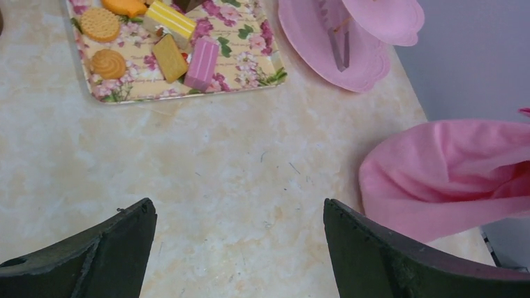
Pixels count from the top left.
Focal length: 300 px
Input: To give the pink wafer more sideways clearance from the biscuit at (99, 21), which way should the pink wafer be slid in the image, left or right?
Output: right
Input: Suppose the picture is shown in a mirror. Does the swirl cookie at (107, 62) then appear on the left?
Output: no
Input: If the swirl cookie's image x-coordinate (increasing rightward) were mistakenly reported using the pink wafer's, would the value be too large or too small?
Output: too large
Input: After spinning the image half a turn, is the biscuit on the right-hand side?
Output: yes
